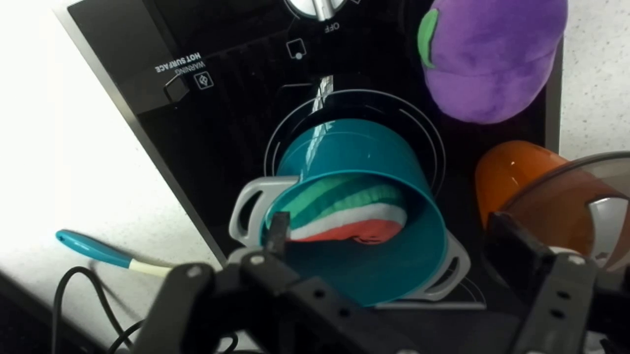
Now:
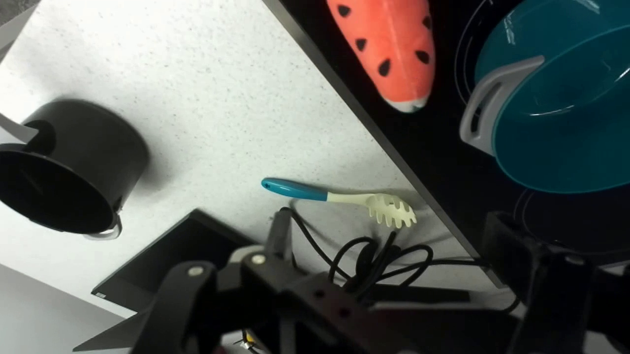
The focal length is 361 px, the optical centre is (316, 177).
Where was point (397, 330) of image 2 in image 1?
on the gripper
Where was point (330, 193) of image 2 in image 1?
[134, 261]
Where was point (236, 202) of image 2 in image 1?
[23, 250]
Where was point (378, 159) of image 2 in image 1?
[191, 234]
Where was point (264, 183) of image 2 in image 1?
[58, 235]
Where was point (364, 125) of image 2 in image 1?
[177, 197]
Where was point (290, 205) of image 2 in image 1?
[90, 266]
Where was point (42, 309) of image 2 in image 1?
out of view
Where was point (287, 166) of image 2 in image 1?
[90, 222]
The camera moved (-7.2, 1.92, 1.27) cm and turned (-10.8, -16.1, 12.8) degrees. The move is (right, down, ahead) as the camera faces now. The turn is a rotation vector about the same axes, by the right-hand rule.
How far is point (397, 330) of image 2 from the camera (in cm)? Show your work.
Match in image 1: it moves with the camera, so can't triangulate
Depth ≈ 7.8 cm
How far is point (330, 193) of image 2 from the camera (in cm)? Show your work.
Match in image 1: (134, 261)
Lens distortion: small
With the camera's turn undone = (134, 261) rotated by (10.8, 16.1, -12.8) degrees = (264, 211)
Disparity in x = 264 - 330 = -66 px
Pixels from centre = 264 - 316 = -52 px
Depth = (focal length · move right - pixels from centre · move ahead) / disparity = (361 · (-7.2) - (-52) · 1.27) / (-66) = (-2599.2 - (-66.04)) / (-66) = -2533.16 / (-66) = 38.4 cm
